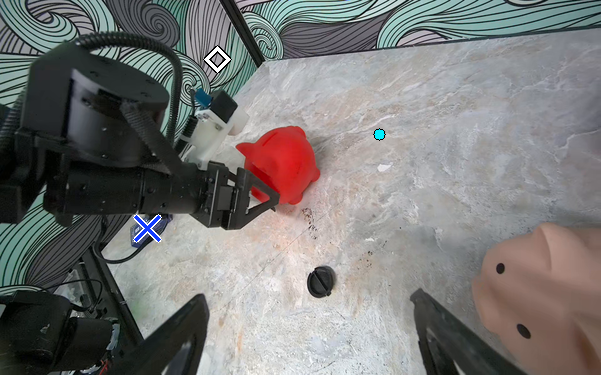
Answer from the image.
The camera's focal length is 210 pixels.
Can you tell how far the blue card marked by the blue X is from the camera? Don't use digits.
Forty-six centimetres
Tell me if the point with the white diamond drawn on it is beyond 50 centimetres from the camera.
Yes
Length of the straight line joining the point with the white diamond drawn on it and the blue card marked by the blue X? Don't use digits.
Fifty-three centimetres
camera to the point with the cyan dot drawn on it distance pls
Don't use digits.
Thirty-eight centimetres
